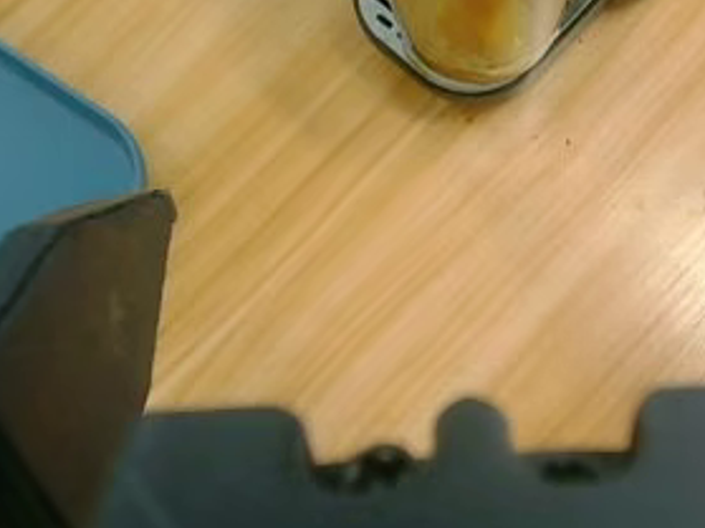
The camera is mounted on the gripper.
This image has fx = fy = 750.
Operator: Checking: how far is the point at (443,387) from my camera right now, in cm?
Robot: 29.0
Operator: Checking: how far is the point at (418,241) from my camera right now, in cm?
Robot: 30.3
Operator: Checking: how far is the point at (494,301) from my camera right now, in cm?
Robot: 29.4
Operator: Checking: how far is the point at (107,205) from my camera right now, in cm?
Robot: 11.1
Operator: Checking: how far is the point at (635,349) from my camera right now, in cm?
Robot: 28.2
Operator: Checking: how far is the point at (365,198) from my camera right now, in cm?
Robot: 31.0
